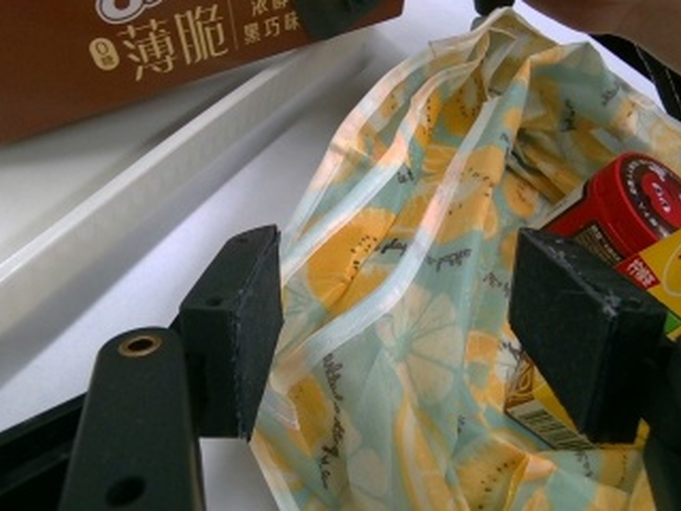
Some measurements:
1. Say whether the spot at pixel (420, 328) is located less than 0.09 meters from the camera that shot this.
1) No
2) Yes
1
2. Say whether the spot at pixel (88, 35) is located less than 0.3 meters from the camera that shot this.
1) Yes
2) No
1
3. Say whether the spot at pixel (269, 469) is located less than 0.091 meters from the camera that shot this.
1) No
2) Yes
1
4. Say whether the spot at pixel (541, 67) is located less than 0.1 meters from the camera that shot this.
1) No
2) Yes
1
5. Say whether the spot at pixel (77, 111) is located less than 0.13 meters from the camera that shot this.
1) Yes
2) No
2
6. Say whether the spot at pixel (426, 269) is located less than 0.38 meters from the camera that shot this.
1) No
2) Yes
2
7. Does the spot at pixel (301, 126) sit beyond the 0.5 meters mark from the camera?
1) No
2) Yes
1
